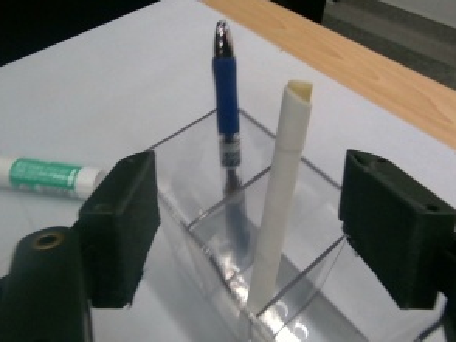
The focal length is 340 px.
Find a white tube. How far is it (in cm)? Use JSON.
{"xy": [297, 106], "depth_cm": 13.5}
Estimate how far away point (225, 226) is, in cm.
16.4
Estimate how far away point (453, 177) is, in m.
0.26
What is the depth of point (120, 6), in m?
0.83
